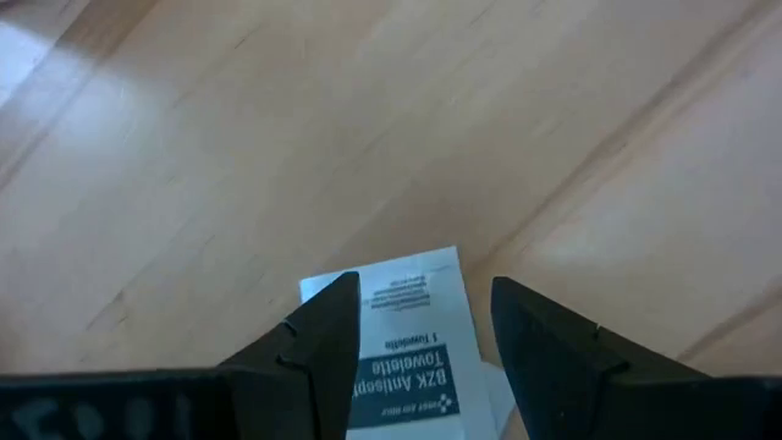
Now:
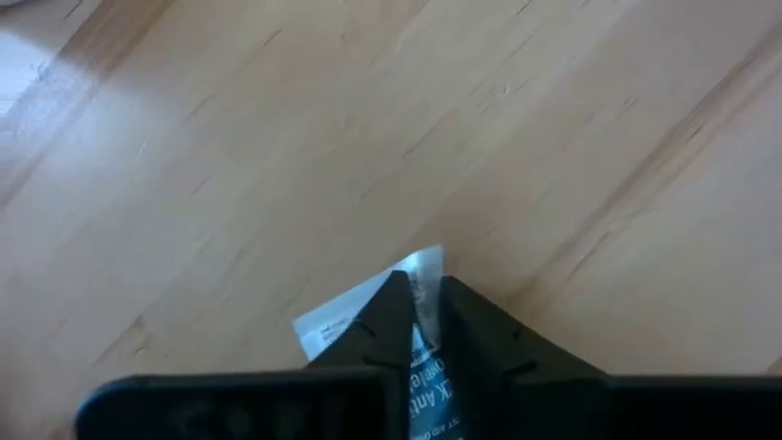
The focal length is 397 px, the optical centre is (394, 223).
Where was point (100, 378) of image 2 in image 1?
[79, 345]
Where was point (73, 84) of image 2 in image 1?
[70, 80]
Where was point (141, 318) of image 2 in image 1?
[121, 292]
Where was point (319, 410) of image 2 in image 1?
on the gripper
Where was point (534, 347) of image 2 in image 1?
on the gripper
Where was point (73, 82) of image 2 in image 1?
[70, 78]
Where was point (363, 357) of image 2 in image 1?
on the gripper
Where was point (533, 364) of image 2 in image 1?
on the gripper
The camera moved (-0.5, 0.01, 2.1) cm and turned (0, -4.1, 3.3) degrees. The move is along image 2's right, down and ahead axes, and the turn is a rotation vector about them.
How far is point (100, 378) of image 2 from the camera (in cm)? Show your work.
In image 1: (79, 345)
Lens distortion: small
Corrected for the turn = (79, 345) rotated by (0, 4.1, -3.3) degrees = (130, 355)
Disparity in x = 130 − 100 = 30 px
Pixels from centre = 130 − 394 = -264 px
Depth = (focal length × move right − pixels from centre × move ahead) ÷ disparity = (397 × (-0.5) − (-264) × 2.1) ÷ 30 = (-198.5 − (-554.4)) ÷ 30 = 355.9 ÷ 30 = 11.9 cm
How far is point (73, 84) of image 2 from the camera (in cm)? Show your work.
In image 1: (70, 80)
Lens distortion: small
Corrected for the turn = (70, 80) rotated by (0, 4.1, -3.3) degrees = (108, 105)
Disparity in x = 108 − 73 = 35 px
Pixels from centre = 108 − 394 = -286 px
Depth = (focal length × move right − pixels from centre × move ahead) ÷ disparity = (397 × (-0.5) − (-286) × 2.1) ÷ 35 = (-198.5 − (-600.6)) ÷ 35 = 402.1 ÷ 35 = 11.5 cm
